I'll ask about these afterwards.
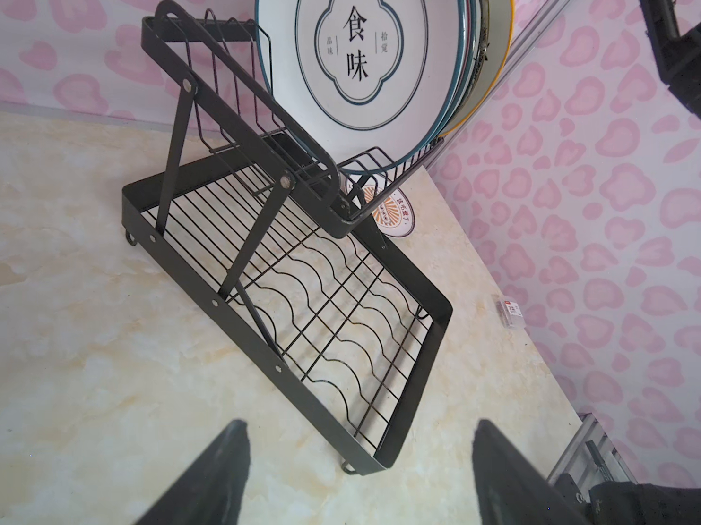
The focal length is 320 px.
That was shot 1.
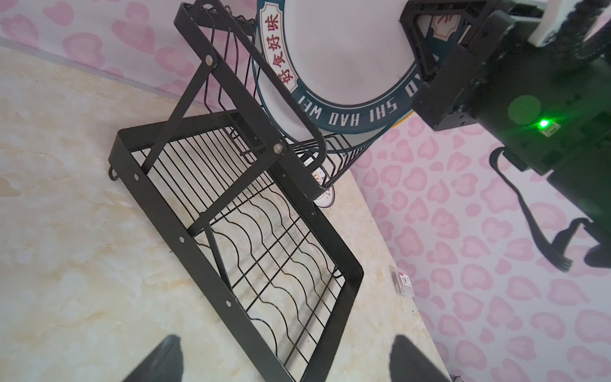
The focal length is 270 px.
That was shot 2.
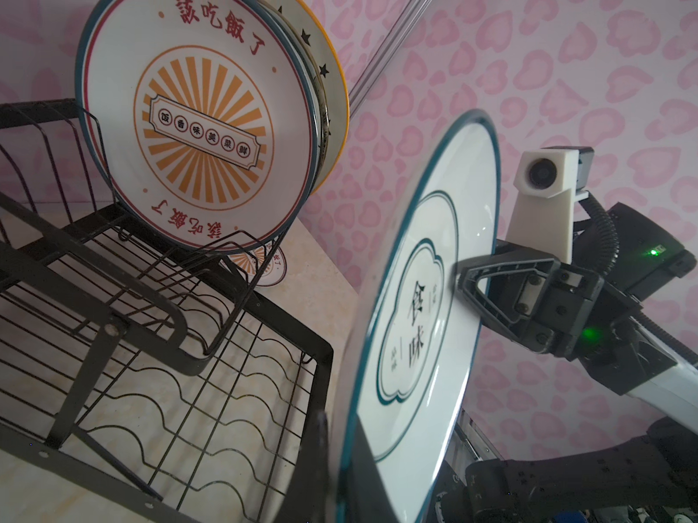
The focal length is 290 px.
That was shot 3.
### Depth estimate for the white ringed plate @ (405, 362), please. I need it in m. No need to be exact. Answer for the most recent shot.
0.16 meters

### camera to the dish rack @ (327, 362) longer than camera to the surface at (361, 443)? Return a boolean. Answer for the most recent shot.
true

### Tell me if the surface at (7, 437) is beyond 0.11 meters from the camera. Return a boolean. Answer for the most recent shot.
true

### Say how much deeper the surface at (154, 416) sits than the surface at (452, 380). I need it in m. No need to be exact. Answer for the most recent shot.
0.11 meters

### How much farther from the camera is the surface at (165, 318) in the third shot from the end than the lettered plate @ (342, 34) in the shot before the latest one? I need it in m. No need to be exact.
0.08 meters

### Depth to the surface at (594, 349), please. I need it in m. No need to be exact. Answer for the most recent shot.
0.28 meters

